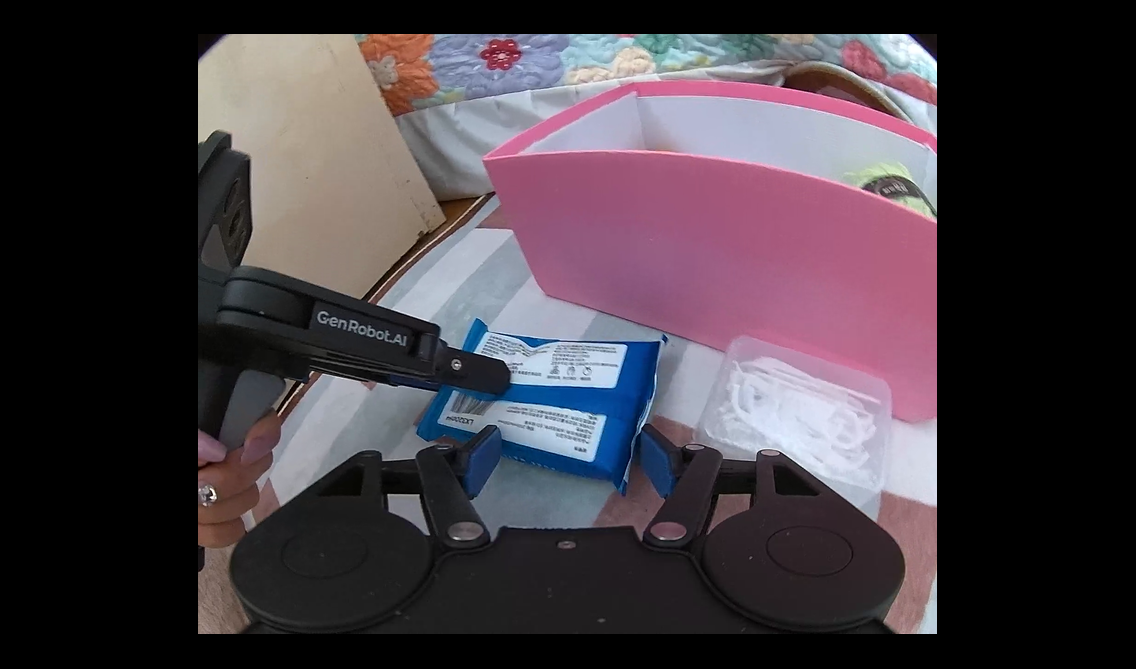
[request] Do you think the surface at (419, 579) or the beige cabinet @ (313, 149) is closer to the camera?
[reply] surface at (419, 579)
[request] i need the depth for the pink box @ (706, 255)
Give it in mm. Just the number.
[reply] 136
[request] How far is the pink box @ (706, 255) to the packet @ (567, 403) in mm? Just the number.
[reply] 91
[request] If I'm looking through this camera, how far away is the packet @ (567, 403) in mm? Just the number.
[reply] 160
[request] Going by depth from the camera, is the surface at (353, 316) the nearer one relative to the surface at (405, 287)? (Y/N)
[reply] Y
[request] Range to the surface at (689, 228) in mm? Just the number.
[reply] 130
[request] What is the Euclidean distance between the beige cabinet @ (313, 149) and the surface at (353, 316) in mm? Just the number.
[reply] 305
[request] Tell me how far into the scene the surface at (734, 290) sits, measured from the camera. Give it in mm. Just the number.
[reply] 140
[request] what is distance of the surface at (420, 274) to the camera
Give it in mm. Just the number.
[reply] 328
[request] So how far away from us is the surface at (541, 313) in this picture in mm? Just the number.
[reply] 239
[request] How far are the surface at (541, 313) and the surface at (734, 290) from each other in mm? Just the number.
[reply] 135
